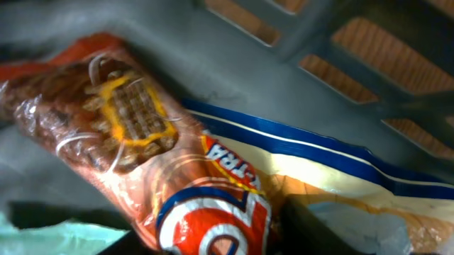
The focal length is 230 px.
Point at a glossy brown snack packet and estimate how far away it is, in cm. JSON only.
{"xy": [84, 101], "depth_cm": 6.7}
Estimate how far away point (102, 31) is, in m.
0.09
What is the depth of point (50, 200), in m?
0.10
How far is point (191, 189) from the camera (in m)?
0.06
